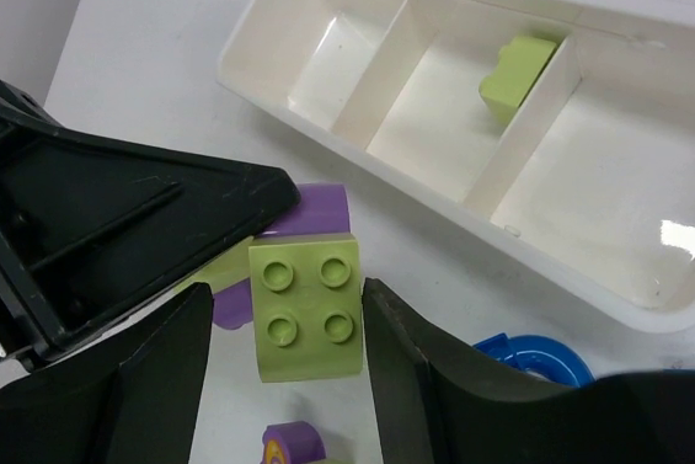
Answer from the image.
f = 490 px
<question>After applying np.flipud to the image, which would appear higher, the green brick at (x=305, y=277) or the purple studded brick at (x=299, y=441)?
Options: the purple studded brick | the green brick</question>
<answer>the purple studded brick</answer>
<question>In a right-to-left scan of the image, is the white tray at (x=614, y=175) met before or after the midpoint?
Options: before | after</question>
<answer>before</answer>
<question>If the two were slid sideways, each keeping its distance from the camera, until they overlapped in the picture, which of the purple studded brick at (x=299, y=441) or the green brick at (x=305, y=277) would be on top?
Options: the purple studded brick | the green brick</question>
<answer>the green brick</answer>
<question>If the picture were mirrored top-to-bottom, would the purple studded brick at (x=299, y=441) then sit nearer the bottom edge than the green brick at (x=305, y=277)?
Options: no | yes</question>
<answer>no</answer>
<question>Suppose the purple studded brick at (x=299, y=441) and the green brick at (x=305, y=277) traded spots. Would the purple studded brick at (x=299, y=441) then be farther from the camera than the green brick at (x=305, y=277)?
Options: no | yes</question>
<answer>no</answer>
